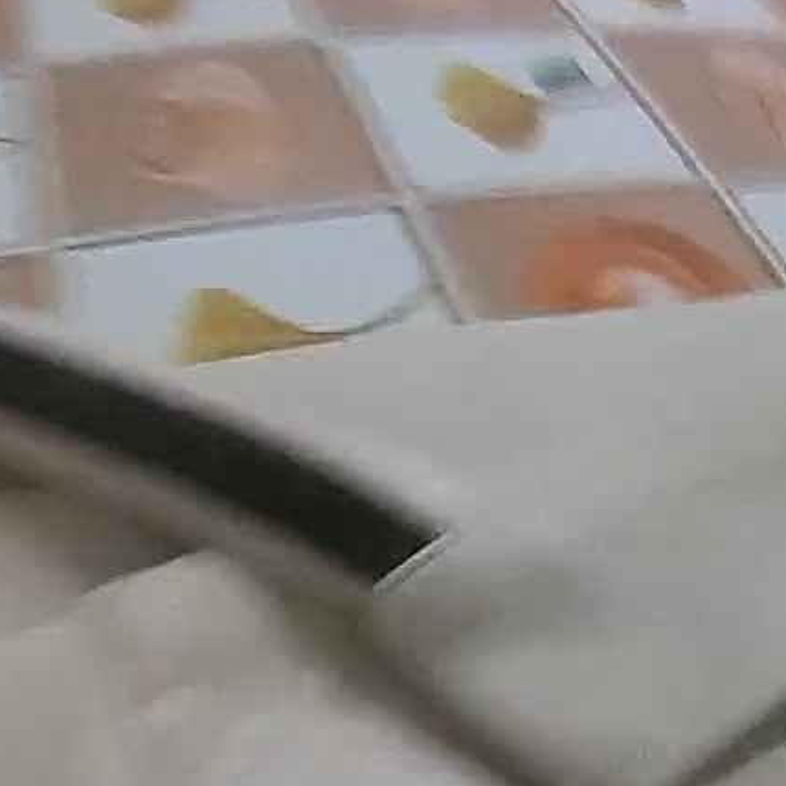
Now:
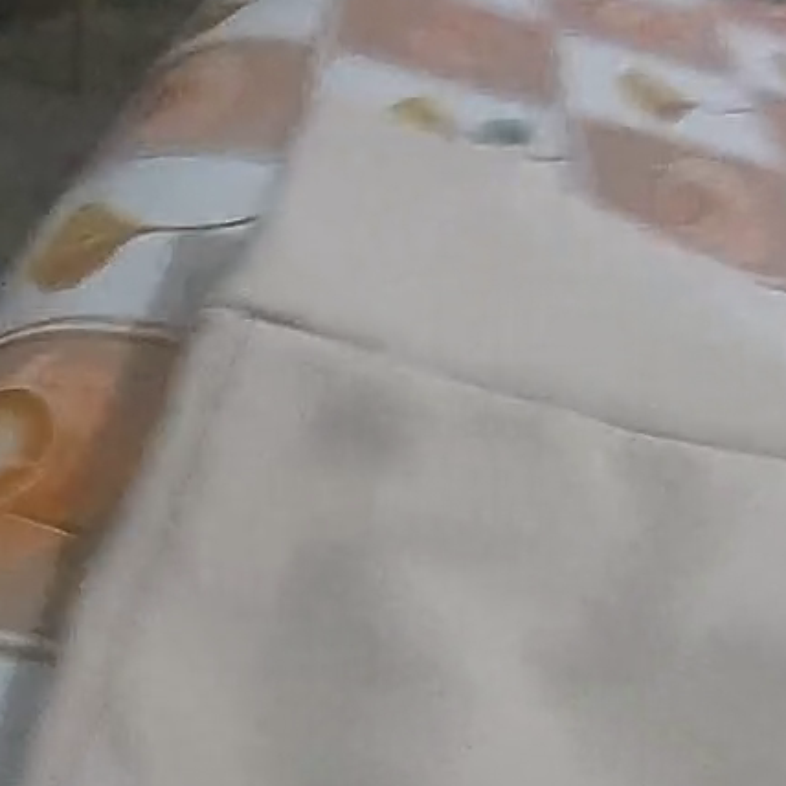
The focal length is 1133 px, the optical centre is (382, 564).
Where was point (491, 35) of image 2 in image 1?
out of view
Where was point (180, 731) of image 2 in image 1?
out of view
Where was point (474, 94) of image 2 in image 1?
out of view
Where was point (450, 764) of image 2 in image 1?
out of view
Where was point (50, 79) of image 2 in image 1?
out of view
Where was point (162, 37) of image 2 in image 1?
out of view
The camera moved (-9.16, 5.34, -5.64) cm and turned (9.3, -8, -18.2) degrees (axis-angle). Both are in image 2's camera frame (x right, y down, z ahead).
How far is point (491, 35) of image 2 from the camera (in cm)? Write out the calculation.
Match in image 1: out of view, so can't triangulate
Estimated depth ≈ 45.6 cm
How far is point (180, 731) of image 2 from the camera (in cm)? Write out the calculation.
Match in image 1: out of view, so can't triangulate
Estimated depth ≈ 18.0 cm
